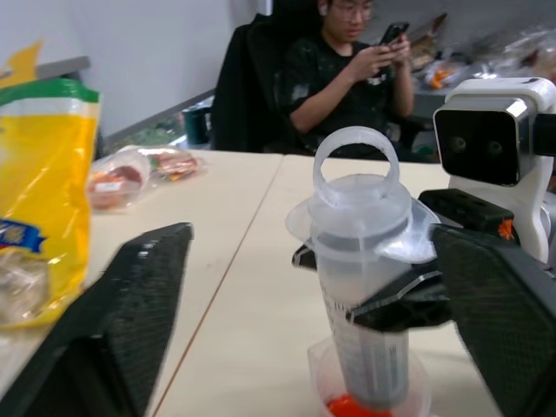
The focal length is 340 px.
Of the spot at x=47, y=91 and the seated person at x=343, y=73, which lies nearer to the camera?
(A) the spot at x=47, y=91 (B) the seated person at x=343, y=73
A
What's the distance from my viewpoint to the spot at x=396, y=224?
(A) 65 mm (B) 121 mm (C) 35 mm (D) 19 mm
B
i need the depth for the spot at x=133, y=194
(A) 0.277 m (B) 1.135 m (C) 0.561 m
C
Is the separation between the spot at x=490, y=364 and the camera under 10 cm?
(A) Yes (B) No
A
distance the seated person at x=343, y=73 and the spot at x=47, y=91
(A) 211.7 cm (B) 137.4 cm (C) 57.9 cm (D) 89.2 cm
D
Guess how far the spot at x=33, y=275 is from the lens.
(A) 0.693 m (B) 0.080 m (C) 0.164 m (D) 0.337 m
D
